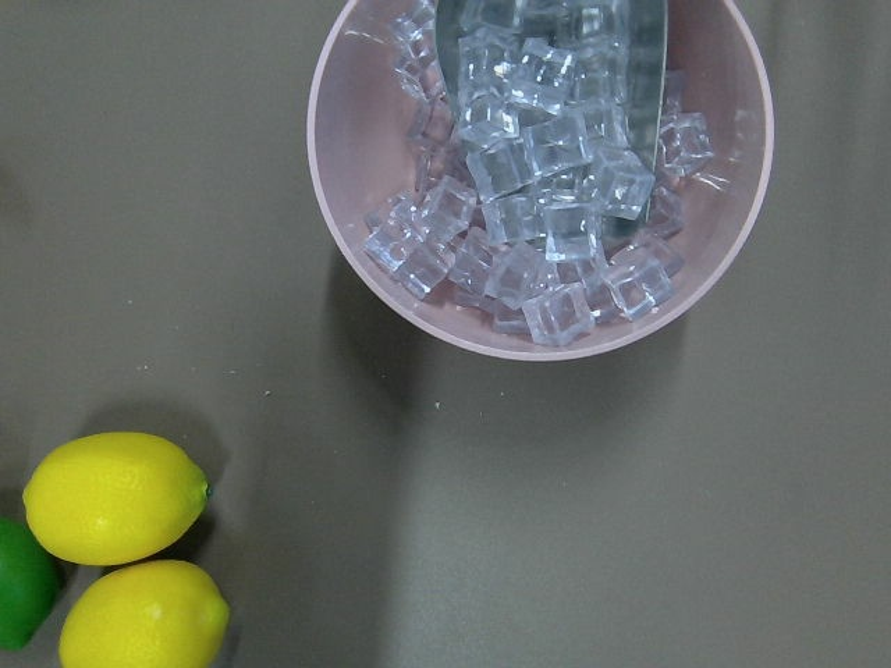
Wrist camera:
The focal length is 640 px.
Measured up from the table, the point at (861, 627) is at 0.000 meters.
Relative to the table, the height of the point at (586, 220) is 0.086 meters.
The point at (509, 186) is 0.083 meters above the table.
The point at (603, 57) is 0.088 meters above the table.
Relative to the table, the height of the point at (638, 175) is 0.089 meters.
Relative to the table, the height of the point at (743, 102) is 0.082 meters.
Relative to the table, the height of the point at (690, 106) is 0.048 meters.
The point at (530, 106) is 0.087 meters above the table.
